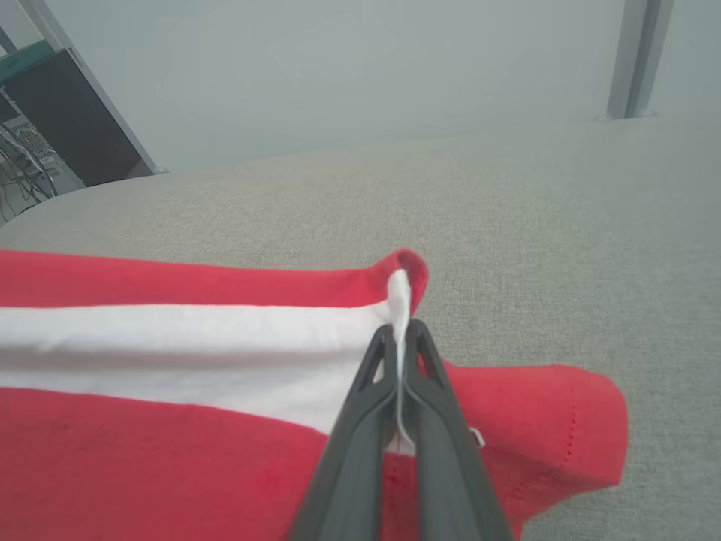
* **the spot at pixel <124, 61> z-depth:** 0.75 meters.
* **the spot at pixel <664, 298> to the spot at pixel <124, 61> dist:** 0.92 meters.
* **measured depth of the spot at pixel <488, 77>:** 0.61 meters.
